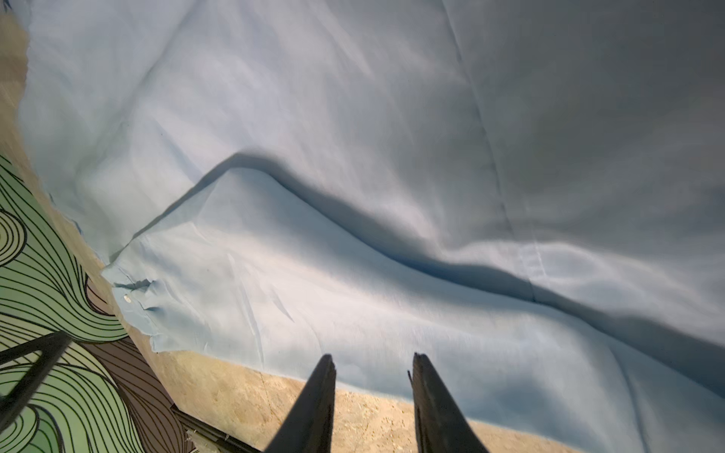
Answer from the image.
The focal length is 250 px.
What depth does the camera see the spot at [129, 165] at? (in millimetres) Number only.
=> 228
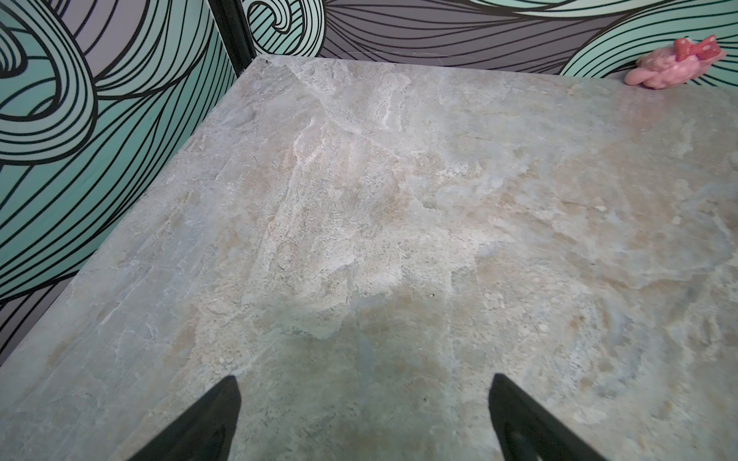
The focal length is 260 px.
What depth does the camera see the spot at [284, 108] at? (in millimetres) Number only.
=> 300
